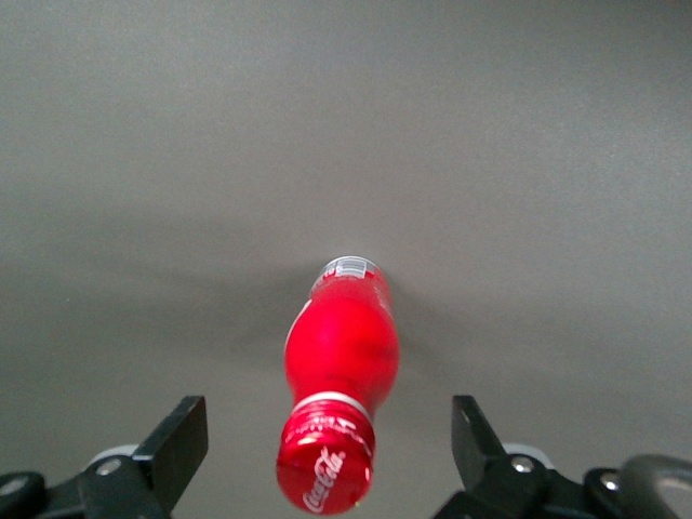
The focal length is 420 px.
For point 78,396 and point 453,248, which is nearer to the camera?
point 453,248

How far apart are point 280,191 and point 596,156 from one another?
0.687 feet

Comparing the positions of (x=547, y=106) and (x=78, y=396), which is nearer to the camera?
(x=547, y=106)

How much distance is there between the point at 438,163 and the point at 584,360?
0.177 metres

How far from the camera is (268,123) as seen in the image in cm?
26.9

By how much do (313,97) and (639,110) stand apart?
0.211 m

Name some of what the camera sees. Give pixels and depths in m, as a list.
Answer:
- upright coke bottle (341, 346): 0.150 m

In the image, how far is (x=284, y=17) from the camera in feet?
0.843

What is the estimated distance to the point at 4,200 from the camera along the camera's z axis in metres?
0.279

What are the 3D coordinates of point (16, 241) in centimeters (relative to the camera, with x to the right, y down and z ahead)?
(-23.0, -1.3, 28.4)

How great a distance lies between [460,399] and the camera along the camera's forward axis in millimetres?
131

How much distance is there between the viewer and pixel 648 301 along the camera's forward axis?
0.950ft

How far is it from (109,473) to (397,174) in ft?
0.739

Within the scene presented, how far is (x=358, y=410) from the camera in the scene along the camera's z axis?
0.121m

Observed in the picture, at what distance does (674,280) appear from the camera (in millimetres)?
287

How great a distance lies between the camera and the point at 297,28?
25.8 centimetres

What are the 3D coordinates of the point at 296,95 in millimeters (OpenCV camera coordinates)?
(-35, -105, 266)

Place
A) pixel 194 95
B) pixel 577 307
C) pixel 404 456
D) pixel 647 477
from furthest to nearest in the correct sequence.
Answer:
pixel 404 456, pixel 577 307, pixel 194 95, pixel 647 477
